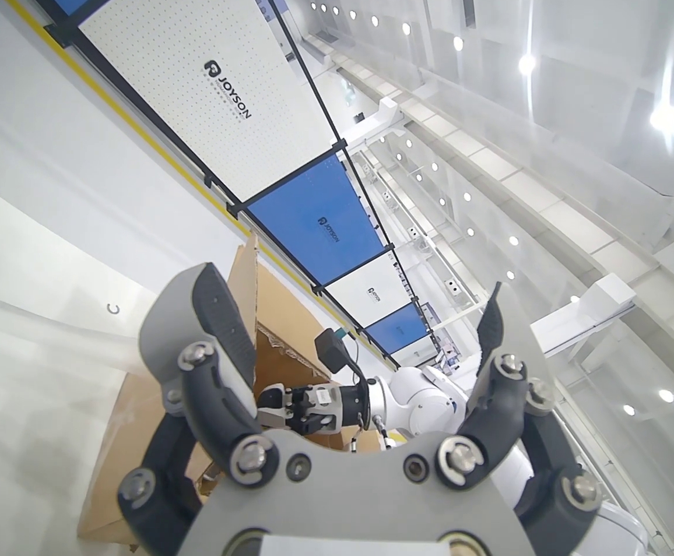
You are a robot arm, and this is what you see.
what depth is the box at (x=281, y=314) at It's roughly 51.2 centimetres from the lens.
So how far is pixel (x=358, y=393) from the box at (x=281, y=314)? It comes to 19.8 centimetres.
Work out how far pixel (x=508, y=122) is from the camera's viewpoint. Maybe 552.8 centimetres.
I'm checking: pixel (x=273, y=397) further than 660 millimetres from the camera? No.
